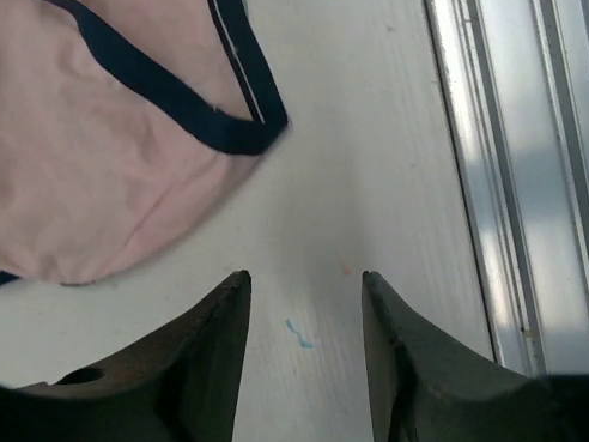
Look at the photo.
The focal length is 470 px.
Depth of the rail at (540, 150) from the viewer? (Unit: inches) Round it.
7 in.
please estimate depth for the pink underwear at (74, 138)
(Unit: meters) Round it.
0.22 m.
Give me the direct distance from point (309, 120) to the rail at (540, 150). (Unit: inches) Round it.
4 in.
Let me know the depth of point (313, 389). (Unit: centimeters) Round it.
21 cm.
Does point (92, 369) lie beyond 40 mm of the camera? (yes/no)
Yes.
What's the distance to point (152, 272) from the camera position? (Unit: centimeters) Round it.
22 cm.
